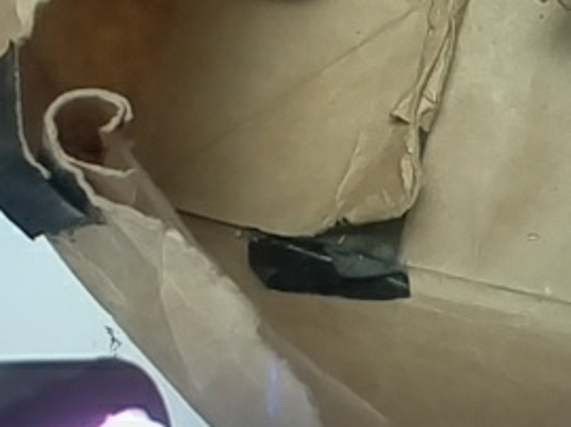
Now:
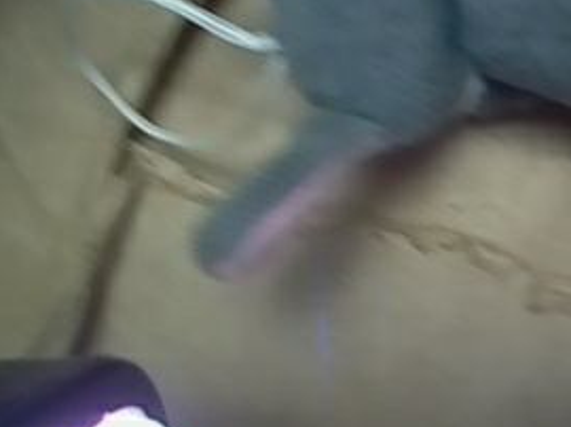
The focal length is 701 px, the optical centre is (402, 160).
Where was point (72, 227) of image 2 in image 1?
[432, 5]
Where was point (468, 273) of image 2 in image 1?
out of view
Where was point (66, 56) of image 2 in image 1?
out of view
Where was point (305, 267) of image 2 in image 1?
out of view
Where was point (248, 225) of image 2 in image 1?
out of view
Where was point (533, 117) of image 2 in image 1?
out of view
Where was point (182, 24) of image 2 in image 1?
out of view
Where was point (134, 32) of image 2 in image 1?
out of view
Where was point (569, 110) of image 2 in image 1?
out of view
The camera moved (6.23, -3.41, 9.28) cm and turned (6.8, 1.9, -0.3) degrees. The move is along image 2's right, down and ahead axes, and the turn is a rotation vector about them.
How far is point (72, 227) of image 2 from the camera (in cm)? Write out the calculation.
Same point in image 1: (432, 5)
Lens distortion: small
Without the rotation = (432, 5) rotated by (-6.8, -1.9, 0.3) degrees = (409, 91)
Disparity in x = 409 - 72 = 337 px
Pixels from centre = 409 - 402 = 7 px
Depth = (focal length * move right - pixels from centre * move ahead) / disparity = (701 * 6.23 - 7 * 9.28) / 337 = (4367.23 - 64.96) / 337 = 4302.27 / 337 = 12.8 cm
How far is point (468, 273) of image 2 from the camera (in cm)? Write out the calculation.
Same point in image 1: out of view, so can't triangulate
Estimated depth ~ 12.4 cm
